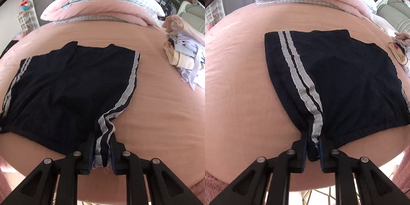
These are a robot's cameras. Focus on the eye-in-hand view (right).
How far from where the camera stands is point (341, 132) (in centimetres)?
10.6

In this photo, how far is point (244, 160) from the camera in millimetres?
78

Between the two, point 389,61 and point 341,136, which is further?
point 389,61

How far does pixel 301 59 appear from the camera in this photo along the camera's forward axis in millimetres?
136

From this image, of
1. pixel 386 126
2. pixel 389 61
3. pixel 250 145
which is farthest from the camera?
pixel 389 61

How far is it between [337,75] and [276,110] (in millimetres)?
96

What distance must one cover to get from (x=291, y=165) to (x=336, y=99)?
91 mm

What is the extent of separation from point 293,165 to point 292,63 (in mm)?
124

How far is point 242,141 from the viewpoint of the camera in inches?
3.42

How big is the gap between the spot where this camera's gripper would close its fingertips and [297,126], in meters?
0.034

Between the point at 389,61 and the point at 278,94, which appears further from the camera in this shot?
the point at 389,61

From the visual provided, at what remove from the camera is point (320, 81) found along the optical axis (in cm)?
12.6

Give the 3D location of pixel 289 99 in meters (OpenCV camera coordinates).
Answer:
(-0.022, -0.004, 0.112)

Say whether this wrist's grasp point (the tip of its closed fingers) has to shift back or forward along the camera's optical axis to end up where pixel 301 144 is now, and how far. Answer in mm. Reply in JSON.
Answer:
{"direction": "back", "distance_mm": 44}

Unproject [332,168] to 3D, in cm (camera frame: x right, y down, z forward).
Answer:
(1.8, 4.9, 5.8)

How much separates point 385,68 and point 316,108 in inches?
8.17

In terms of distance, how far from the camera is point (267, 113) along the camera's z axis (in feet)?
0.345

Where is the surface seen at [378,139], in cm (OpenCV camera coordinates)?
(11.3, 5.8, 11.6)

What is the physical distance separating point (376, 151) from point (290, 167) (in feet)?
0.436

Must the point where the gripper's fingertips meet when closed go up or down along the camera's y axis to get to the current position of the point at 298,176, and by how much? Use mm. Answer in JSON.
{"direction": "down", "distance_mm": 41}

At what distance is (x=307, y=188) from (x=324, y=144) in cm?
6.3

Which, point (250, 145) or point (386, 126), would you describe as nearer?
point (250, 145)

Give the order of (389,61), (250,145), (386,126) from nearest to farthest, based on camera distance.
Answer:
(250,145), (386,126), (389,61)

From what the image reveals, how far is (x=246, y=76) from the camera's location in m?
0.119

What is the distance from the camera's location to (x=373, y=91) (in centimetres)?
13.4

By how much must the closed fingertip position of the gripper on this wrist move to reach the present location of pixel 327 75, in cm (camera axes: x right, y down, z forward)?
(2.1, -8.1, 0.4)

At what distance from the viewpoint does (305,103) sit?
10.9 cm
